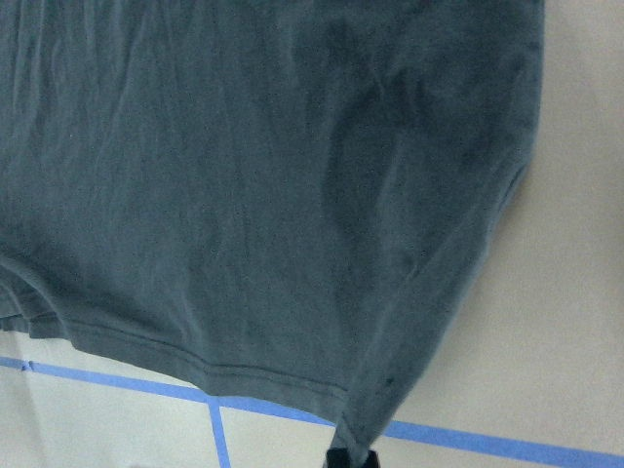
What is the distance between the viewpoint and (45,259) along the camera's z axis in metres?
0.37

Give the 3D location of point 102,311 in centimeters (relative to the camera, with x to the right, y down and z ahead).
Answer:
(-15.7, 5.9, 33.6)

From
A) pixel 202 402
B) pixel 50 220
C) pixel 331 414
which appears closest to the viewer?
pixel 331 414

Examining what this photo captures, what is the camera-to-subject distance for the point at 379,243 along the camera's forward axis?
0.22 m

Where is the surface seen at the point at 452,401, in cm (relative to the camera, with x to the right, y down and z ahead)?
(6.9, 8.3, 22.2)

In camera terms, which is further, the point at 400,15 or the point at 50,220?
the point at 50,220

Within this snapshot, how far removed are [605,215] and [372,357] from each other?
0.11 metres

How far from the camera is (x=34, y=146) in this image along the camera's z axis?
0.35 meters

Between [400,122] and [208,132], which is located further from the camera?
[208,132]

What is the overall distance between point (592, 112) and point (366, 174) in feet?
0.31

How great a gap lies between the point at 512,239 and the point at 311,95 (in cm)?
11.7

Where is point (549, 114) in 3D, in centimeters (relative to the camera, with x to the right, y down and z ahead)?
(9.4, -4.7, 17.9)

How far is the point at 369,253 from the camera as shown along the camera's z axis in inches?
8.96

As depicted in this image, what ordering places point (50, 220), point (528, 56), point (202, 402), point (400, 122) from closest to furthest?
point (528, 56)
point (400, 122)
point (202, 402)
point (50, 220)

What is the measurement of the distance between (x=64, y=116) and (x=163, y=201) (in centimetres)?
11.0

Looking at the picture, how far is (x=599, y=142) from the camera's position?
0.17 metres

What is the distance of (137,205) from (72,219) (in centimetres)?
7.6

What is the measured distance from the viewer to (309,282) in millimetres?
248

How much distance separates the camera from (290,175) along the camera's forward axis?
241 millimetres

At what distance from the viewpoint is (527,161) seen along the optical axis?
185 millimetres

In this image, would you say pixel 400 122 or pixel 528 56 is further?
pixel 400 122

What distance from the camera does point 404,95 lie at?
0.20m

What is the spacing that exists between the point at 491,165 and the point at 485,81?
0.04m
